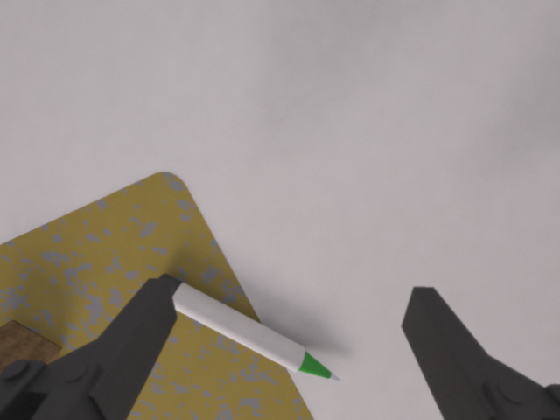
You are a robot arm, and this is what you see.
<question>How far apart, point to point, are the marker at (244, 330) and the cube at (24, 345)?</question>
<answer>15.5 centimeters.</answer>
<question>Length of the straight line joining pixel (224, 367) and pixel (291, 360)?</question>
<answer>5.6 centimeters.</answer>
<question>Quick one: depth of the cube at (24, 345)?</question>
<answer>16.8 centimeters.</answer>
